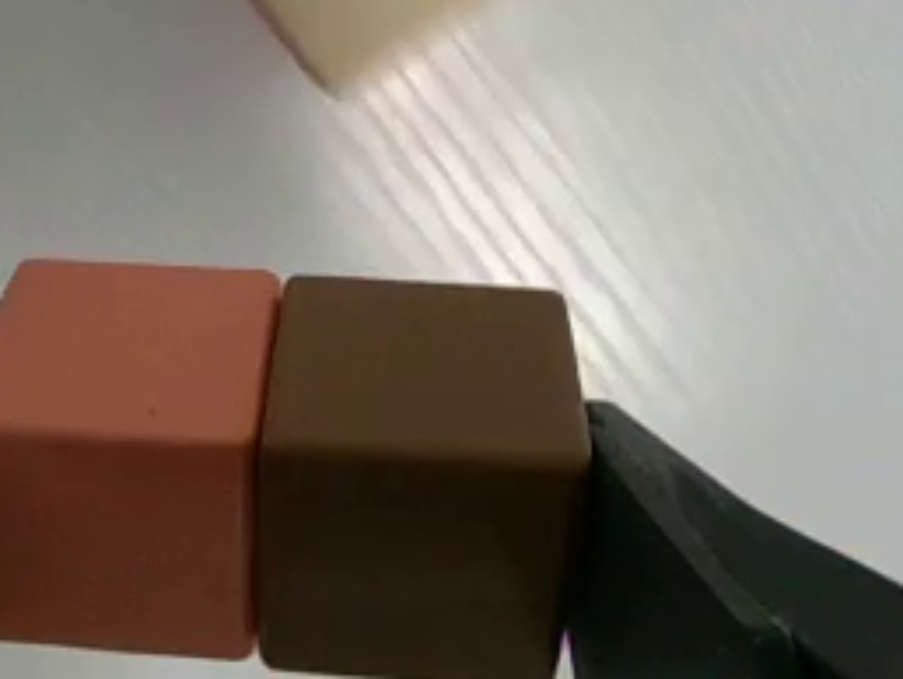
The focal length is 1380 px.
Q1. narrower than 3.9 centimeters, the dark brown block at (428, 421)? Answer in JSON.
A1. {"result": true}

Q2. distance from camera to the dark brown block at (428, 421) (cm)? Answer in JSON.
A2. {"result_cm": 12.5}

